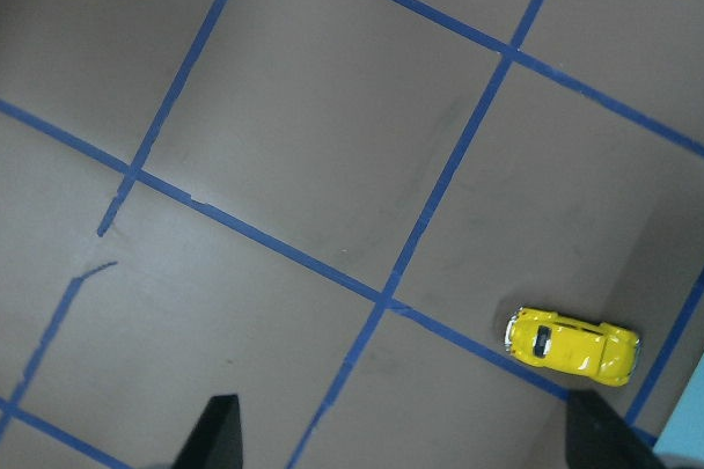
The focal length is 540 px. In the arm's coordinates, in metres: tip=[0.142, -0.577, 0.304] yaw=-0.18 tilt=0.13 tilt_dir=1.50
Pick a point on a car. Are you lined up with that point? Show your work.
Car: pixel (544, 339)
Where the gripper would land: (381, 289)
Offset right in the picture ≈ 0.132 m
Offset up in the picture ≈ -0.039 m
Picture right, in the arm's axes = (cos(yaw), sin(yaw)) = (cos(-0.18), sin(-0.18)) = (0.984, -0.179)
Picture up, in the arm's axes = (-sin(yaw), cos(yaw)) = (0.179, 0.984)
Move = offset right · picture right + offset up · picture up = 0.132 · (0.984, -0.179) + (-0.039) · (0.179, 0.984) = (0.123, -0.062) m
Goal = tip + move = (0.142, -0.577) + (0.123, -0.062) = (0.265, -0.639) m
Distance to move = √(0.123² + (-0.062)²) = 0.138 m
Lined up (within 0.02 m)? 0.138 ≥ 0.02, so no
